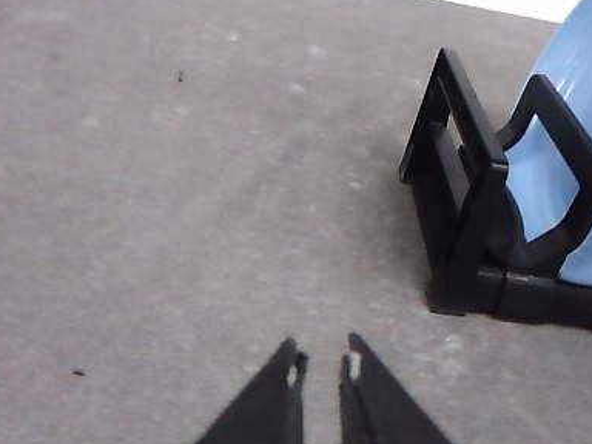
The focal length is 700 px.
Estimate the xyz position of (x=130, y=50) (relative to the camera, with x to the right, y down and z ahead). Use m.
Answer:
(-0.111, -0.116, 0.472)

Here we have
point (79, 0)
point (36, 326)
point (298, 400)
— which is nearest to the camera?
point (298, 400)

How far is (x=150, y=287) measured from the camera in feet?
0.965

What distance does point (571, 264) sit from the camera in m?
0.313

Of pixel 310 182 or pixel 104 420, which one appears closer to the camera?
pixel 104 420

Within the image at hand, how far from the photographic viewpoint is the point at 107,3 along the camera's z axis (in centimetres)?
52.8

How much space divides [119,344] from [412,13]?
0.494 meters

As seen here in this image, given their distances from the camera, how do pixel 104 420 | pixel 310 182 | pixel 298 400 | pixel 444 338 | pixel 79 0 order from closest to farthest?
pixel 298 400, pixel 104 420, pixel 444 338, pixel 310 182, pixel 79 0

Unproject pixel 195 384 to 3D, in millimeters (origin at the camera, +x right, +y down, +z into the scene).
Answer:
(-36, 59, 259)

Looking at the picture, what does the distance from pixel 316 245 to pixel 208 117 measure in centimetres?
12.5

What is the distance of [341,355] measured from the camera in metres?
0.284

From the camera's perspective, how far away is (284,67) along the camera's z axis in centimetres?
50.0

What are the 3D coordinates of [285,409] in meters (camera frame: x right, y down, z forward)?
(-0.001, 0.026, 0.099)

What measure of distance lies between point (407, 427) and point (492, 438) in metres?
0.190

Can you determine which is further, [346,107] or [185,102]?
[346,107]

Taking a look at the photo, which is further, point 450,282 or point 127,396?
point 450,282

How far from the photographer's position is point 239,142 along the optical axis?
15.87 inches

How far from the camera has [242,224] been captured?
1.120ft

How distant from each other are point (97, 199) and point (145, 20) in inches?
9.02

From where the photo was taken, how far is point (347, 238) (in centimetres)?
34.9

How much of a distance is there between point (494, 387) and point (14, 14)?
1.292 ft

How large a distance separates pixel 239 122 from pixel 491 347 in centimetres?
20.3

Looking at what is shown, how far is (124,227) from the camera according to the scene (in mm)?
322
